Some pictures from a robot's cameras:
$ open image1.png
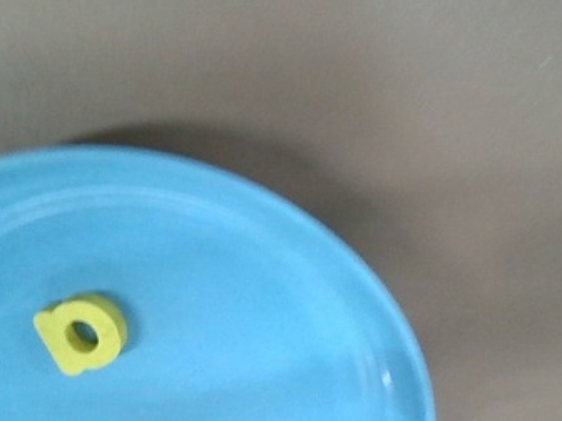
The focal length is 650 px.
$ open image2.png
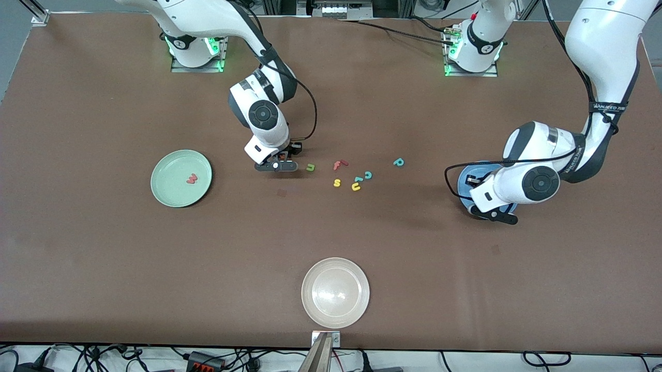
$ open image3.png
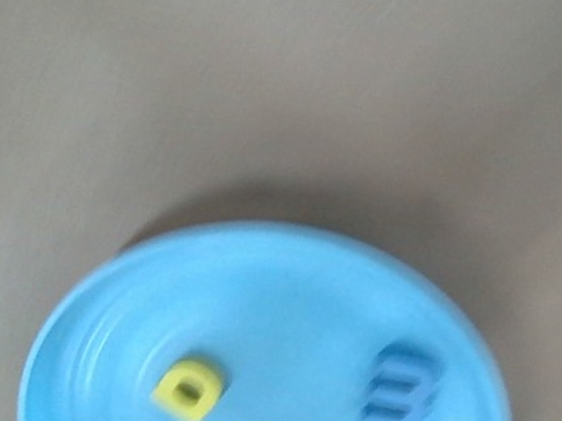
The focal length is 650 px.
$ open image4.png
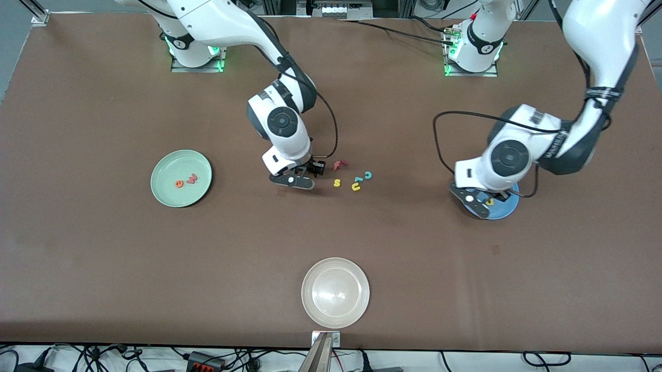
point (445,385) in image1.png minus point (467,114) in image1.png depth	1.1 in
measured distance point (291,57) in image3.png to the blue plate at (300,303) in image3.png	3.6 in
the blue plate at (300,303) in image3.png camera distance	9.9 in
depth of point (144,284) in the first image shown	8.2 in
